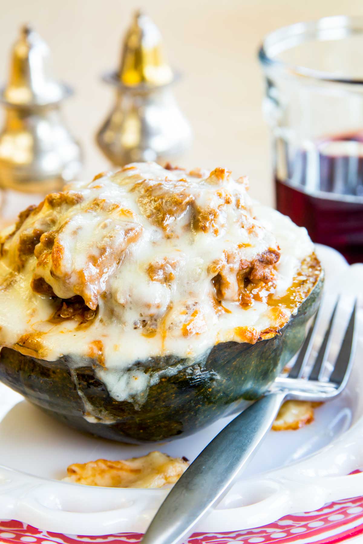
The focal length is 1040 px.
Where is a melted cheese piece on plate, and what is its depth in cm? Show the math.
Pixel: (129, 472)
Endpoints: (63, 478), (188, 465)
Size in pixels = √((188 - 63)² + (478 - 465)²) = 126 px
Physical size ≈ 4.0 cm
Depth = focal length × physical size / size in pixels = 1040 × 4.0 / 126 = 33.0 cm
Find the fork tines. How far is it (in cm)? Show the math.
Pixel: (328, 345)
Endpoints: (315, 380), (346, 297)
Size in pixels = √((346 - 315)² + (380 - 297)²) = 89 px
Physical size ≈ 3.3 cm
Depth = focal length × physical size / size in pixels = 1040 × 3.3 / 89 = 38.6 cm
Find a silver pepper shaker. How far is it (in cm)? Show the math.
Pixel: (143, 103)
Endpoints: (143, 13), (144, 160)
Size in pixels = √((144 - 143)² + (160 - 13)²) = 147 px
Physical size ≈ 8.2 cm
Depth = focal length × physical size / size in pixels = 1040 × 8.2 / 147 = 58.0 cm
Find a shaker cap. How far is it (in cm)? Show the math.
Pixel: (143, 55)
Endpoints: (140, 11), (146, 84)
Size in pixels = √((146 - 140)² + (84 - 11)²) = 73 px
Physical size ≈ 4.0 cm
Depth = focal length × physical size / size in pixels = 1040 × 4.0 / 73 = 57.0 cm
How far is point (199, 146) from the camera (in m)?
0.676
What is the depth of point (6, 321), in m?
0.321
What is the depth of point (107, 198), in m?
0.331
